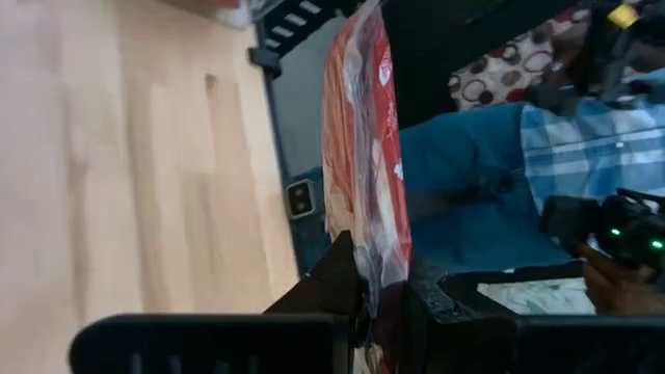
Input: What's the depth of the spot at pixel (392, 284) in this frame? Answer in cm. No need to be exact.
Output: 8 cm.
Input: Which one is more distant from the lens: the spot at pixel (382, 316) or the spot at pixel (283, 265)?
Output: The spot at pixel (283, 265).
Input: Is the spot at pixel (193, 23) nearer to the point the photo was taken from than the spot at pixel (59, 159)?
Output: No.
Input: Is the spot at pixel (444, 69) out past 95 cm from the camera?
Output: Yes.
